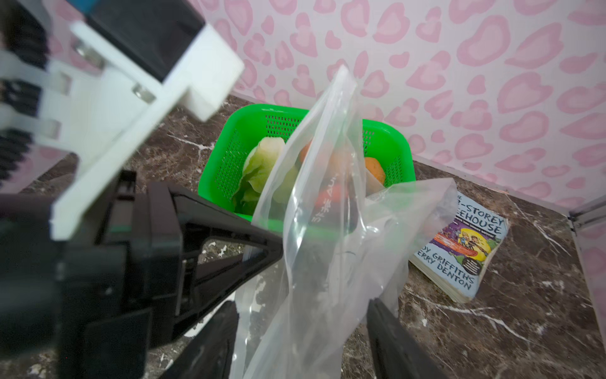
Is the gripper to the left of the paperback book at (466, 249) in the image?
yes
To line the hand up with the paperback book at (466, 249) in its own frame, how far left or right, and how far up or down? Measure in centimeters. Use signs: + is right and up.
31.4, -18.6
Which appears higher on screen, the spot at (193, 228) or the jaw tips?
the spot at (193, 228)
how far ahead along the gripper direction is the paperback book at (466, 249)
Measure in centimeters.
24.5
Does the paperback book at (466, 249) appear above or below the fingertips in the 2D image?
above
